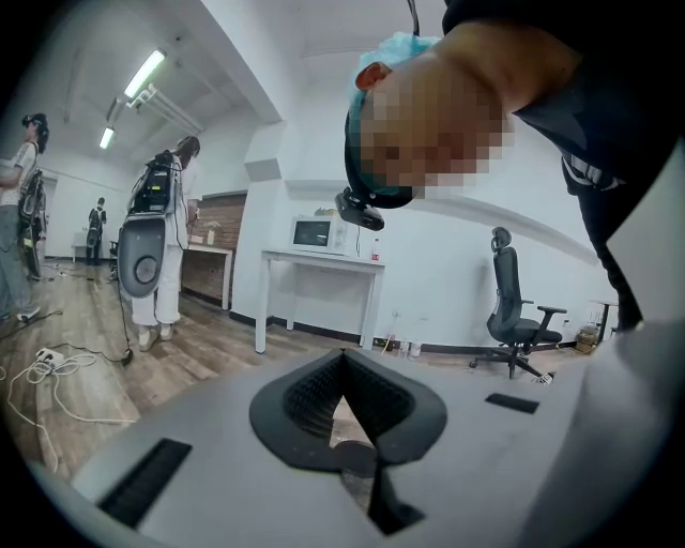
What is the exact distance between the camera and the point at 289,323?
1.592 meters

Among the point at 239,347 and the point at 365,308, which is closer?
the point at 239,347

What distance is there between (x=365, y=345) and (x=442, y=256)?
108.7cm

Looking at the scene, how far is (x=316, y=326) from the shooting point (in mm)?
1568

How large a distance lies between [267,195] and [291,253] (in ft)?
3.071

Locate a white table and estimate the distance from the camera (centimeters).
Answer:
[320,257], 94.0 centimeters

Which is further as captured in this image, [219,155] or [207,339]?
[219,155]

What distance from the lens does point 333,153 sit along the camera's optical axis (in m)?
1.382

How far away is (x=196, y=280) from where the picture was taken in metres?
1.914

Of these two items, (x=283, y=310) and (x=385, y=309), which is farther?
(x=283, y=310)

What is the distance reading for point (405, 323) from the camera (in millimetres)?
1422

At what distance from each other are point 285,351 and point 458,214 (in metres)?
1.991

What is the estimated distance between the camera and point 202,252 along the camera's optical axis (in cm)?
189.7

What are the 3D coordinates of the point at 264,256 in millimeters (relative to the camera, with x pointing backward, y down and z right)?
(-1029, -101, -508)

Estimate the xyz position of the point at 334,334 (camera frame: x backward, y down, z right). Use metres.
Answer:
(-1.535, 0.628, -0.057)

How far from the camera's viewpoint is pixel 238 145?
65.86 inches

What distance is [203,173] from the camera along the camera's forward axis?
5.810 feet

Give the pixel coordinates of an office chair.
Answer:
(515, 311)

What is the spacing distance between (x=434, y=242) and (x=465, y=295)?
1.991 ft
